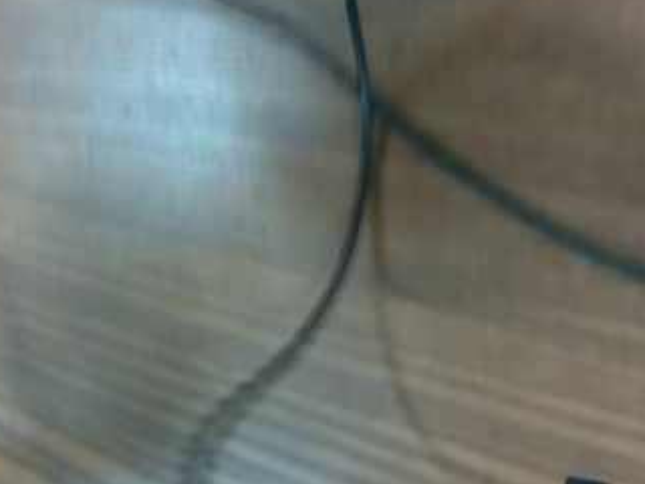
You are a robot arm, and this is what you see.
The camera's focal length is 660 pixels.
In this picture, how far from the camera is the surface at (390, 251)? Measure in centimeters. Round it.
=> 23 centimeters.
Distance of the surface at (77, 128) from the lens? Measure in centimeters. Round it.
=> 29 centimeters.
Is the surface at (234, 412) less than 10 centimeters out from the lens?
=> No.
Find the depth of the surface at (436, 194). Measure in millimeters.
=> 228 millimeters.
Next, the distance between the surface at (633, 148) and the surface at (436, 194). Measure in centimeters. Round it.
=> 6 centimeters.
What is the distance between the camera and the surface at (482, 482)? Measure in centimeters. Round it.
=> 21 centimeters.
